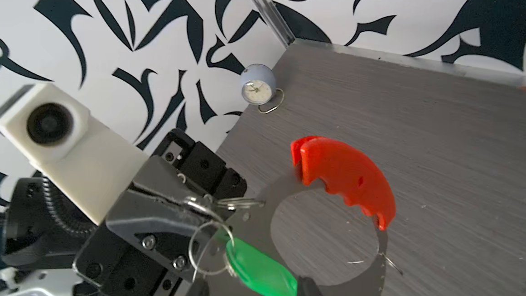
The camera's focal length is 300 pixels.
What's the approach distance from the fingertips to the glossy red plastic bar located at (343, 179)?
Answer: 6.9 cm.
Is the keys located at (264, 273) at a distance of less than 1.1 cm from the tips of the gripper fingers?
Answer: No.
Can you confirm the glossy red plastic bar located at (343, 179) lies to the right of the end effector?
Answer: Yes.
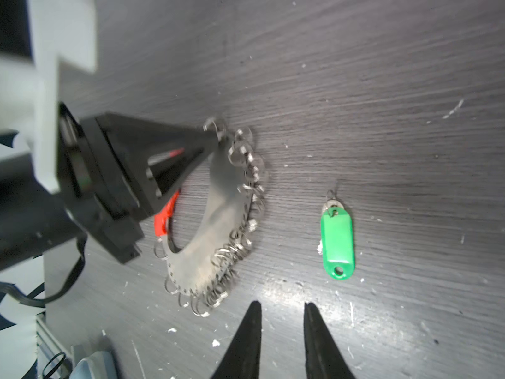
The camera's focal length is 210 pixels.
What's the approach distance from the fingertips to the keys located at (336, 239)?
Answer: 5.8 cm.
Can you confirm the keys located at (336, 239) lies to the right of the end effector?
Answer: Yes.
